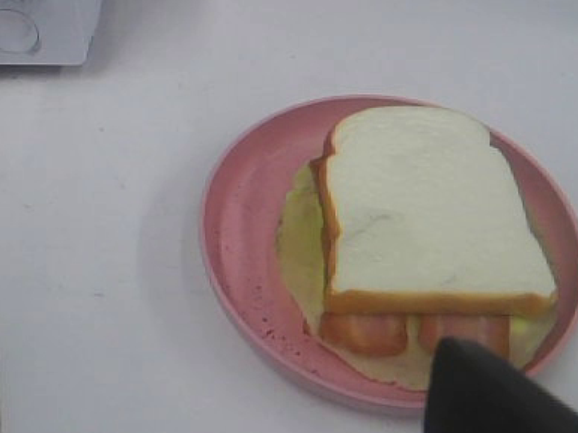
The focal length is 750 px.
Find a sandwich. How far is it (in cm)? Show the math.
Pixel: (409, 246)
Edges: (293, 298), (522, 205)
Span in pixels = √((522 − 293)² + (298 − 205)²) = 247 px
Physical span ≈ 12.8 cm
Distance from the camera = focal length × physical span ÷ span in pixels = 750 × 12.8 ÷ 247 = 38.9 cm
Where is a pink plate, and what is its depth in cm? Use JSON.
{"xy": [249, 183], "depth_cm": 46.1}
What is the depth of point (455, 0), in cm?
59.9
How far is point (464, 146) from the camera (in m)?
0.421
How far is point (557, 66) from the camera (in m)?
0.549
